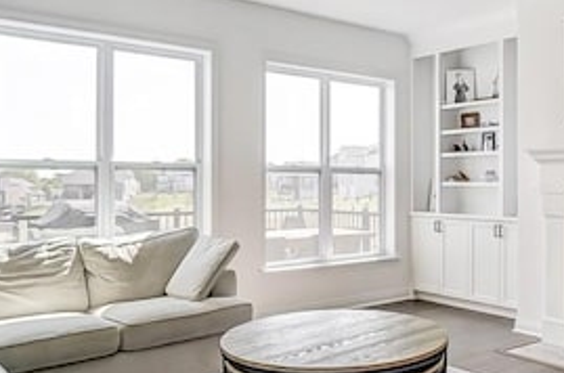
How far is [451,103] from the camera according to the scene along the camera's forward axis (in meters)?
5.64

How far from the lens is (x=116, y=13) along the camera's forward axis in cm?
452

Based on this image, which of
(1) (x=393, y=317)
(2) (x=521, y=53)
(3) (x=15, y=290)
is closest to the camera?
(1) (x=393, y=317)

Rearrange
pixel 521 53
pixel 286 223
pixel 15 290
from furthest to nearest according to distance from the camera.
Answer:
pixel 286 223, pixel 521 53, pixel 15 290

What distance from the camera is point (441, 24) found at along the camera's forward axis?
5.39m

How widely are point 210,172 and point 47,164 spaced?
1.10m

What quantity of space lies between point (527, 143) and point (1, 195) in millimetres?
3627

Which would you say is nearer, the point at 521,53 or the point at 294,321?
the point at 294,321

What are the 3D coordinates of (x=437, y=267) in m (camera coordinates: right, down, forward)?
(1.52, 0.78, 5.66)

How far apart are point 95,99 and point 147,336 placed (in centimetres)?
188

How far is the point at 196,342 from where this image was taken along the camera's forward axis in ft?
12.1

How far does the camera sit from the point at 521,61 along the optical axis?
173 inches

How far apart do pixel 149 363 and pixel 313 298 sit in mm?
2075

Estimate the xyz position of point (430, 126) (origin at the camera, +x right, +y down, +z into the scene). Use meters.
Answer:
(1.55, -0.61, 6.02)

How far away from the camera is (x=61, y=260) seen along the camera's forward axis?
3.93m

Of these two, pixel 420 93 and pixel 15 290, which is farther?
pixel 420 93

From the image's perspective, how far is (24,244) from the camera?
3.98 meters

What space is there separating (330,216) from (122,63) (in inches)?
84.8

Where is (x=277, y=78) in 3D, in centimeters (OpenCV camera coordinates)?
(1, -93, 532)

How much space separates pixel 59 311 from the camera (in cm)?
379

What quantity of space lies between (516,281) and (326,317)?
2.42 metres

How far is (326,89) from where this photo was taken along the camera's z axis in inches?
219

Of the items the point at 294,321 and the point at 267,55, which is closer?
the point at 294,321
